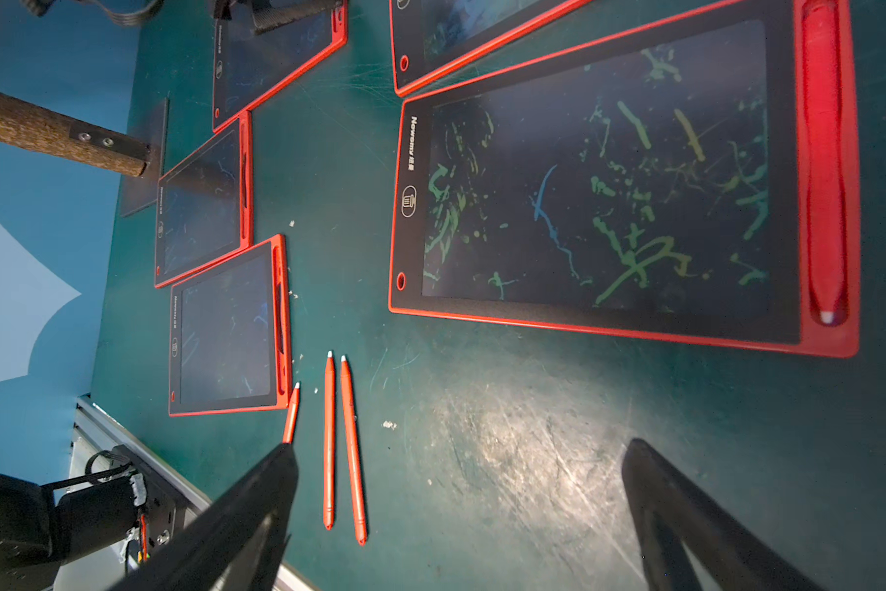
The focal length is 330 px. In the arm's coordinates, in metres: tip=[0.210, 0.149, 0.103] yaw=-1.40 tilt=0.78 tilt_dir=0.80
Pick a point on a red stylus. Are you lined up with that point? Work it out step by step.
Red stylus: pixel (329, 372)
Where the gripper would land if lowered straight down: (545, 403)
Offset right in the image ≈ -0.168 m
Offset up in the image ≈ 0.004 m
Image right, in the arm's axes = (cos(yaw), sin(yaw)) = (cos(-1.40), sin(-1.40)) = (0.170, -0.985)
Image up, in the arm's axes = (-sin(yaw), cos(yaw)) = (0.985, 0.170)
Move = offset right * image right + offset up * image up = -0.168 * (0.170, -0.985) + 0.004 * (0.985, 0.170) = (-0.025, 0.166) m
New position = tip + move = (0.210, 0.149) + (-0.025, 0.166) = (0.185, 0.315) m
Distance to move = sqrt((-0.025)^2 + 0.166^2) = 0.168 m
Lined up (within 0.02 m)? 0.168 >= 0.02, so no
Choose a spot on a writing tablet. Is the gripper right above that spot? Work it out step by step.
Writing tablet: pixel (230, 333)
Where the gripper would land if lowered straight down: (545, 403)
Offset right in the image ≈ -0.320 m
Offset up in the image ≈ 0.029 m
Image right, in the arm's axes = (cos(yaw), sin(yaw)) = (cos(-1.40), sin(-1.40)) = (0.170, -0.985)
Image up, in the arm's axes = (-sin(yaw), cos(yaw)) = (0.985, 0.170)
Move = offset right * image right + offset up * image up = -0.320 * (0.170, -0.985) + 0.029 * (0.985, 0.170) = (-0.026, 0.320) m
New position = tip + move = (0.210, 0.149) + (-0.026, 0.320) = (0.184, 0.469) m
Distance to move = sqrt((-0.026)^2 + 0.320^2) = 0.321 m
Lined up (within 0.02 m)? 0.321 >= 0.02, so no
